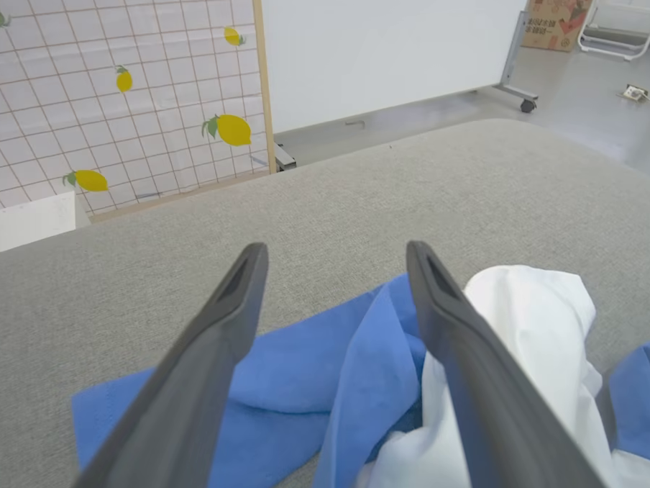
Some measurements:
**Question:** Looking at this photo, would you say the spot at <266, 471> is nearer to the camera than the spot at <576, 219>? Reply YES or NO.
**Answer:** YES

**Question:** Looking at this photo, would you say the spot at <338, 23> is nearer to the camera than the spot at <92, 382>? Reply YES or NO.
**Answer:** NO

**Question:** Looking at this photo, would you say the spot at <98, 177> is nearer to the camera than the spot at <598, 202>? Reply YES or NO.
**Answer:** NO

**Question:** I need to know if the spot at <105, 345> is closer than 10 cm to the camera. Reply YES or NO.
**Answer:** NO

**Question:** I want to know how far the spot at <598, 202> is from the spot at <92, 382>. Report lengths in centimeters. No need to be exact.
**Answer:** 51 cm

